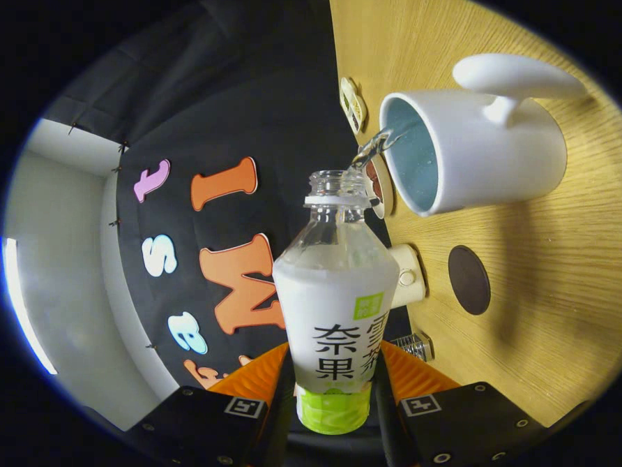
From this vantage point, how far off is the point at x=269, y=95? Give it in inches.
32.1
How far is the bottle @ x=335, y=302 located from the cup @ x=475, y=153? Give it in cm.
8.1
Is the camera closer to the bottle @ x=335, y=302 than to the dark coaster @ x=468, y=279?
Yes
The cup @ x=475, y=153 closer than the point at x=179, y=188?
Yes
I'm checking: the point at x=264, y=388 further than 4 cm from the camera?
Yes
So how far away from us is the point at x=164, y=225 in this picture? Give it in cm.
86.9
